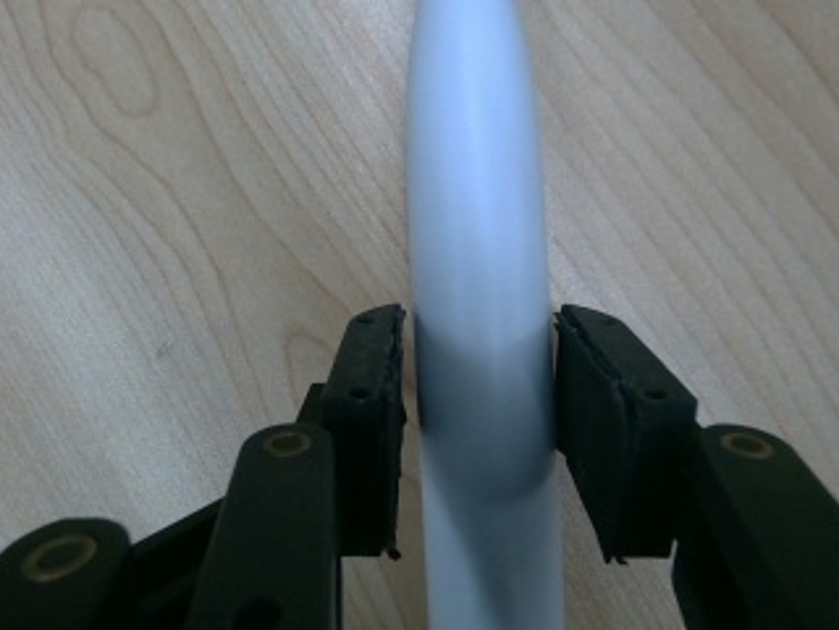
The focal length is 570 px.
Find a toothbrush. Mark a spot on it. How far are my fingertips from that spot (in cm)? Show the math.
Where the fingertips would meet: at (476, 347), depth ≈ 11.2 cm
Toothbrush: at (473, 153), depth ≈ 8.6 cm
Ahead = object depth − fingertip depth = 8.6 − 11.2 = -2.6 cm
Right of the fingertips ≈ -0.3 cm
Down from the fingertips ≈ -3.1 cm
Total distance = √(ahead² + right² + down²) = √((-2.6)² + (-0.3)² + (-3.1)²) = 4.1 cm
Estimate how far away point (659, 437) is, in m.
0.070
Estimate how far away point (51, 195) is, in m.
0.117
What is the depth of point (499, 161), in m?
0.087
